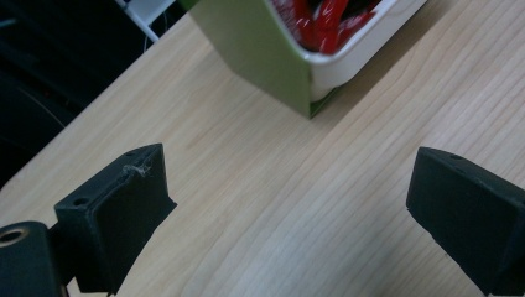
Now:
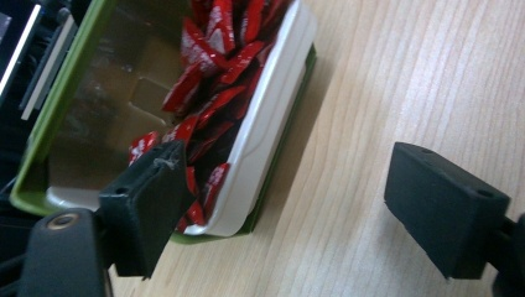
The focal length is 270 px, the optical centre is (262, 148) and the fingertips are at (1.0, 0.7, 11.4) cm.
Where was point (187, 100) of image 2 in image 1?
out of view
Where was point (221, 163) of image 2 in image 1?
[365, 11]
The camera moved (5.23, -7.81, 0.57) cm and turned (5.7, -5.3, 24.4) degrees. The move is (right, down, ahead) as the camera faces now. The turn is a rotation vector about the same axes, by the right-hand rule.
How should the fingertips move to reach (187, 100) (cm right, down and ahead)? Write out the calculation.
Match in image 1: out of view, so can't triangulate
Estimated depth ~ 13.2 cm
Right of the camera = (x - centre x) * depth / focal length = (187 - 262) * 13.2 / 270 = -3.7 cm
Down from the camera = (y - centre y) * depth / focal length = (100 - 148) * 13.2 / 270 = -2.3 cm
From the fingertips = (right, down, depth) - fingertips = (-3.7, -2.3, 13.2) - (1.0, 0.7, 11.4) = (-4.7, -3.0, 1.8) cm
Between the fingers? no
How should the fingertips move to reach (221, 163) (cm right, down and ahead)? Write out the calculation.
Match in image 1: (365, 11)
Lens distortion: small
Corrected for the turn = (365, 11) rotated by (-5.7, 5.3, -24.4) degrees = (328, 5)
Disparity in y = 5 - 163 = -158 px
Pixels from centre = 5 - 148 = -143 px
Depth = (focal length * move down - pixels from centre * move ahead) / disparity = (270 * (-7.81) - (-143) * 0.57) / (-158) = (-2108.7 - (-81.51)) / (-158) = -2027.19 / (-158) = 12.8 cm
Right of the camera = (x - centre x) * depth / focal length = (221 - 262) * 12.8 / 270 = -1.9 cm
Down from the camera = (y - centre y) * depth / focal length = (163 - 148) * 12.8 / 270 = 0.7 cm
From the fingertips = (right, down, depth) - fingertips = (-1.9, 0.7, 12.8) - (1.0, 0.7, 11.4) = (-2.9, 0.0, 1.4) cm
Between the fingers? maybe
